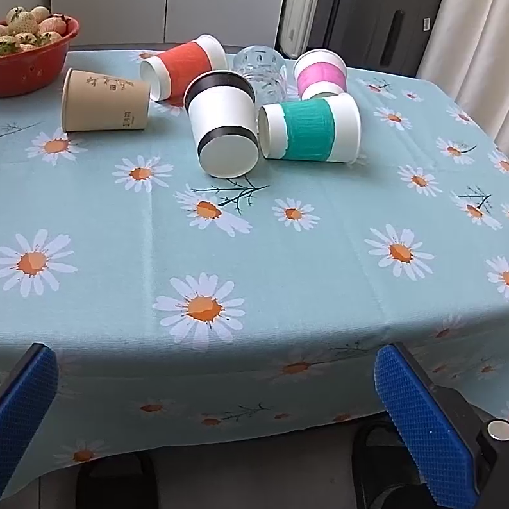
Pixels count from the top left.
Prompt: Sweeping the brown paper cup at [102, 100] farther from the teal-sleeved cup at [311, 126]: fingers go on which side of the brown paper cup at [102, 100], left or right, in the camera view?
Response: Right

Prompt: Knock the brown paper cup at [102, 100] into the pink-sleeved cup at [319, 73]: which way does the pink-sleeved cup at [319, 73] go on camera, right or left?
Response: Right

